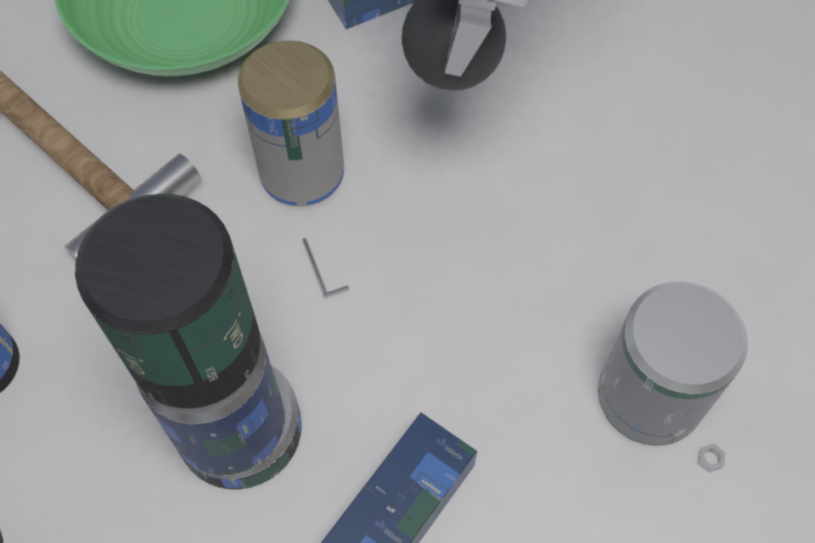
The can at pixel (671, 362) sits 61 centimetres from the camera.
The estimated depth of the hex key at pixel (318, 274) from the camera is 76 centimetres.
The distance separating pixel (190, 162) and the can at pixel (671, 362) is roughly 39 centimetres.
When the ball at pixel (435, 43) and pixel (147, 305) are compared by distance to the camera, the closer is pixel (147, 305).
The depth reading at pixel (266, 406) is 60 centimetres.
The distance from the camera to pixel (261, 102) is 68 centimetres.
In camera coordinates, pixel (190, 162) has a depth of 78 centimetres.
